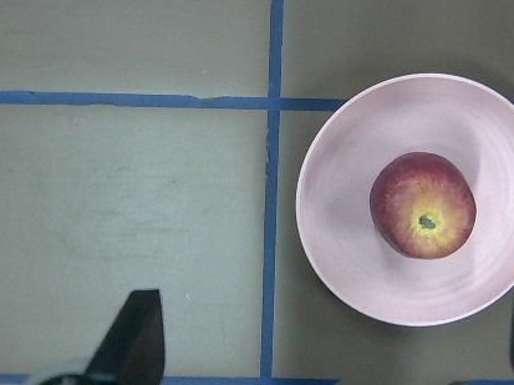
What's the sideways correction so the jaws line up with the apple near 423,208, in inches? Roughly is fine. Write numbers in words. right: three inches
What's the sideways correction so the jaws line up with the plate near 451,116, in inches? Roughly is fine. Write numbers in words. right: four inches
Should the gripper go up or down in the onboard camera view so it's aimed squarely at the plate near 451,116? up
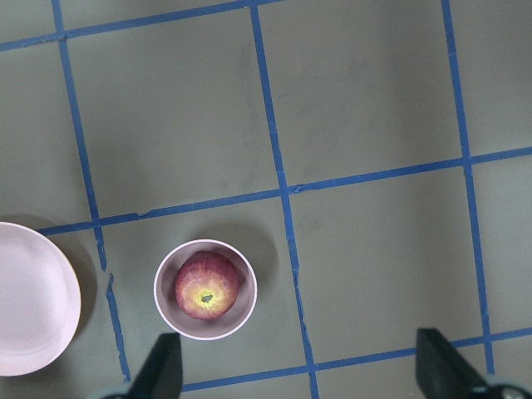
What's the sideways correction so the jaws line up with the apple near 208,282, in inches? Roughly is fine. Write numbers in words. left: three inches
